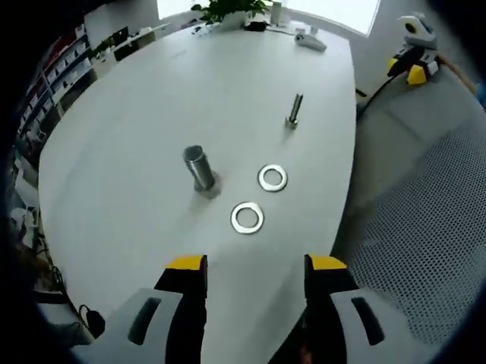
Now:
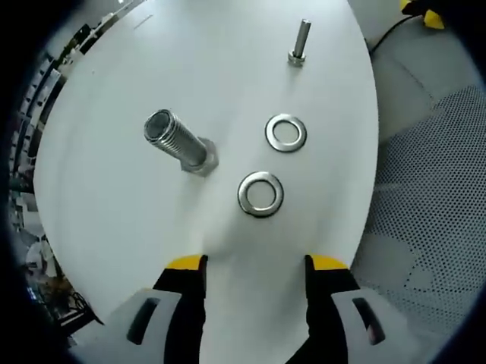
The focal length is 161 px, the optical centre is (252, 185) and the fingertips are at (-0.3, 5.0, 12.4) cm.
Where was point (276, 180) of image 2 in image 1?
[261, 210]
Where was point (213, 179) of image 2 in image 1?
[215, 201]
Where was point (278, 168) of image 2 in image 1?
[263, 202]
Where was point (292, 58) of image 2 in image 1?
[288, 121]
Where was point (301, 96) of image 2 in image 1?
[289, 153]
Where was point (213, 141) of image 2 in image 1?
[219, 175]
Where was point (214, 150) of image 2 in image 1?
[219, 181]
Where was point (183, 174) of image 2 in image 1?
[193, 193]
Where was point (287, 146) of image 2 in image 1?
[272, 188]
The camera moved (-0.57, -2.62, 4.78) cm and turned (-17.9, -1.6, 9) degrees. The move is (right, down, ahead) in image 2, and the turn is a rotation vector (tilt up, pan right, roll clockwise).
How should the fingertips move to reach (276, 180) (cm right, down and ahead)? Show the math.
Match in image 1: (261, 210)
Lens distortion: small
With the camera's turn undone = (261, 210) rotated by (17.9, 1.6, -9) degrees = (265, 157)
Disparity in y = 157 - 180 = -23 px
Pixels from centre = 157 - 185 = -28 px
Depth = (focal length × move down - pixels from centre × move ahead) / disparity = (161 × (-2.62) - (-28) × 4.78) / (-23) = (-421.82 - (-133.84)) / (-23) = -287.98 / (-23) = 12.5 cm
Right of the camera = (x - centre x) × depth / focal length = (276 - 252) × 12.5 / 161 = 1.9 cm
Down from the camera = (y - centre y) × depth / focal length = (180 - 185) × 12.5 / 161 = -0.4 cm
Offset = (right, down, depth) - fingertips = (1.9, -0.4, 12.5) - (-0.3, 5.0, 12.4) = (2.2, -5.4, 0.1) cm
Between the fingers? no
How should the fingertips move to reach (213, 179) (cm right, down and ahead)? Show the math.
Match in image 1: (215, 201)
Lens distortion: small
With the camera's turn undone = (215, 201) rotated by (17.9, 1.6, -9) degrees = (218, 156)
Disparity in y = 156 - 179 = -23 px
Pixels from centre = 156 - 185 = -29 px
Depth = (focal length × move down - pixels from centre × move ahead) / disparity = (161 × (-2.62) - (-29) × 4.78) / (-23) = (-421.82 - (-138.62)) / (-23) = -283.2 / (-23) = 12.3 cm
Right of the camera = (x - centre x) × depth / focal length = (213 - 252) × 12.3 / 161 = -3.0 cm
Down from the camera = (y - centre y) × depth / focal length = (179 - 185) × 12.3 / 161 = -0.5 cm
Offset = (right, down, depth) - fingertips = (-3.0, -0.5, 12.3) - (-0.3, 5.0, 12.4) = (-2.7, -5.5, -0.1) cm
Between the fingers? no
